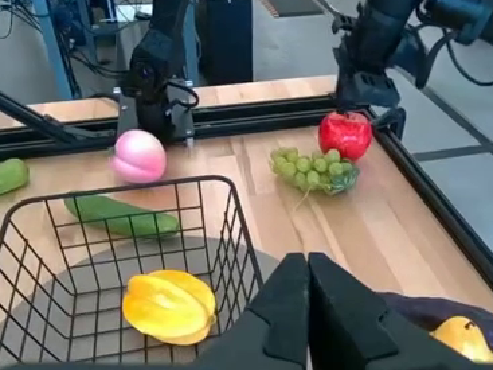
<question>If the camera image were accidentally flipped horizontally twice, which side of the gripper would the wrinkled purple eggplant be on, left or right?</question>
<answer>Right</answer>
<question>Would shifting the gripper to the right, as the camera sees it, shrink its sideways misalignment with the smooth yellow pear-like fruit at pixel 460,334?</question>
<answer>Yes</answer>
